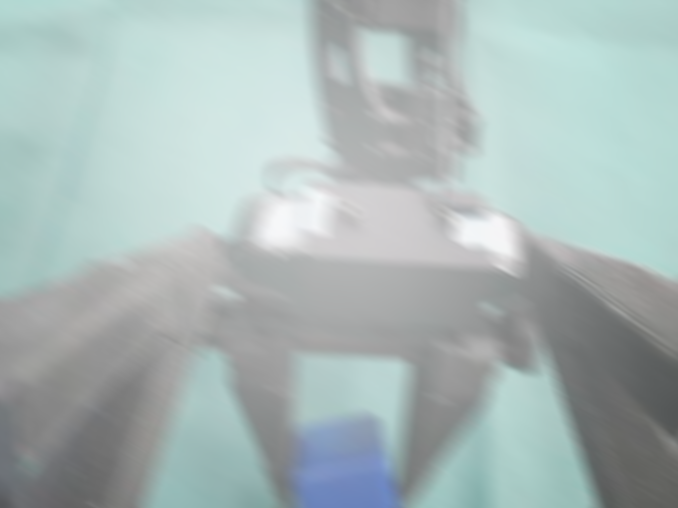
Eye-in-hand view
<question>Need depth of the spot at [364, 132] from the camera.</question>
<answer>0.314 meters</answer>
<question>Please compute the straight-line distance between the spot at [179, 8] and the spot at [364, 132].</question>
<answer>0.336 meters</answer>
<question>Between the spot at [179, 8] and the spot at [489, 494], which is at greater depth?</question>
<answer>the spot at [179, 8]</answer>
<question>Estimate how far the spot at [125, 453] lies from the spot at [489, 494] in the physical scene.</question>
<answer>0.326 meters</answer>
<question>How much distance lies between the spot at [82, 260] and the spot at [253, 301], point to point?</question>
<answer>0.216 meters</answer>
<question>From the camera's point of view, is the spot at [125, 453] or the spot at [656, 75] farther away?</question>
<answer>the spot at [656, 75]</answer>
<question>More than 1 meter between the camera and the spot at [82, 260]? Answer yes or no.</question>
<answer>no</answer>
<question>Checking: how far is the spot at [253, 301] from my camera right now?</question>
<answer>0.298 meters</answer>
